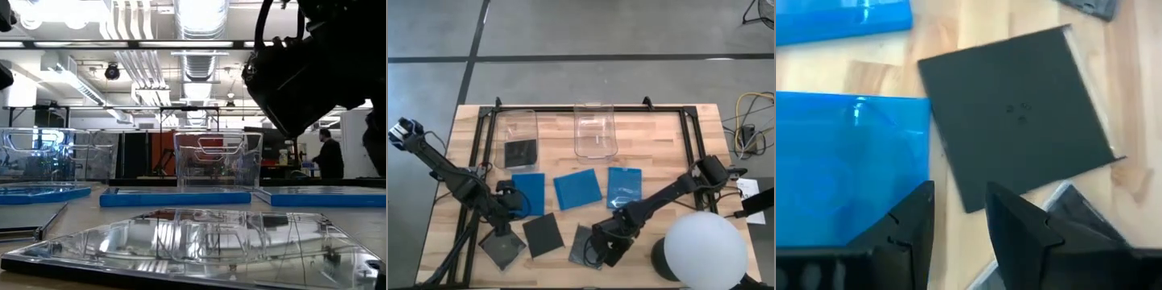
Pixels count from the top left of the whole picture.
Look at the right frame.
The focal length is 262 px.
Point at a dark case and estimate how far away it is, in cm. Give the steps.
Pixel: (1020, 113)
Opposite edges: (993, 43), (1042, 186)
Size in the image = sqrt((1042 - 993)^2 + (186 - 43)^2) = 151 px
Physical size ≈ 13.7 cm
Depth = focal length * physical size / size in the image = 262 * 13.7 / 151 = 23.8 cm
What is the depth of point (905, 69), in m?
0.225
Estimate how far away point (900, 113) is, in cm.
21.0
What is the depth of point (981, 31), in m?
0.242
